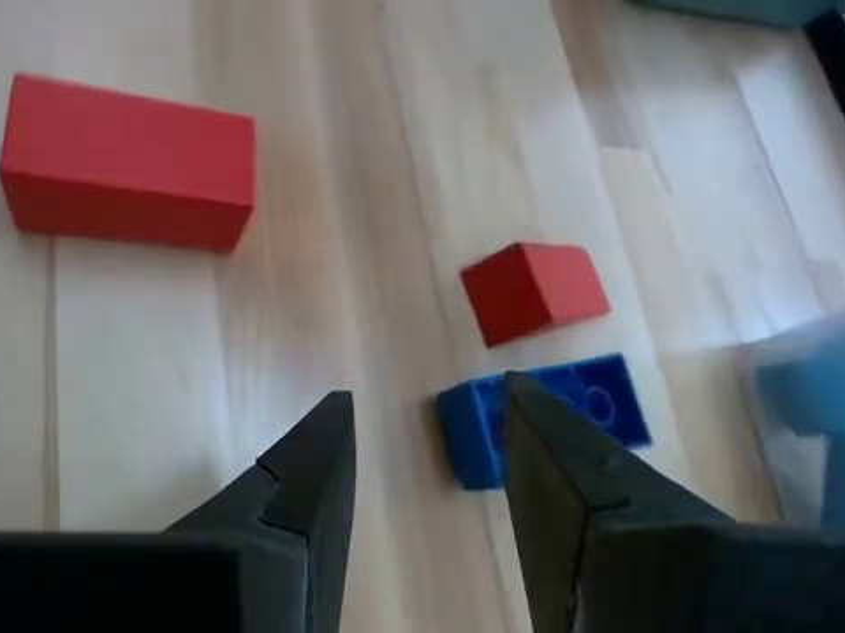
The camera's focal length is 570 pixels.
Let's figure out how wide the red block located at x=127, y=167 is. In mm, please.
38 mm
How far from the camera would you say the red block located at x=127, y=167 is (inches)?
5.6 in
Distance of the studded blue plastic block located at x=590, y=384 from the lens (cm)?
18.9 cm
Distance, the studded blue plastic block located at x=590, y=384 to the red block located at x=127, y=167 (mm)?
155 mm
